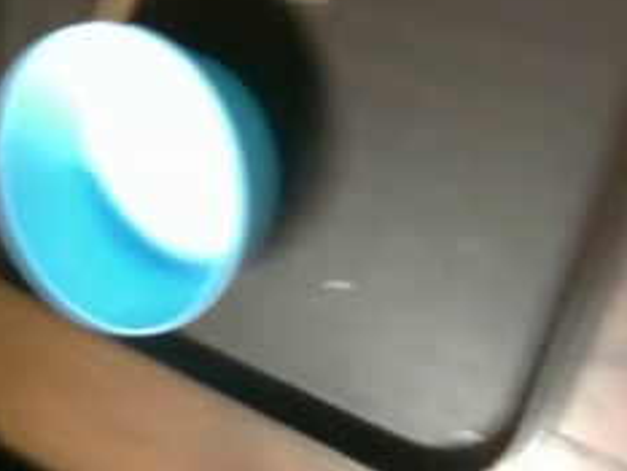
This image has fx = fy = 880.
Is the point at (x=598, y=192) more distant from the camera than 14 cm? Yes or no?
Yes.
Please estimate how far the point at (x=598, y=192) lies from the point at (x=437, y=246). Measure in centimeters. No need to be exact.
About 6 cm.
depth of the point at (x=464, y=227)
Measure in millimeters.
About 324 mm.
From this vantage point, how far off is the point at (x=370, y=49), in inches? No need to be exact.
About 13 in.
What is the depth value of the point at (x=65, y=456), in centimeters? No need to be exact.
About 45 cm.
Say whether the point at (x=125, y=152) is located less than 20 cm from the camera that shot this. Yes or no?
No.
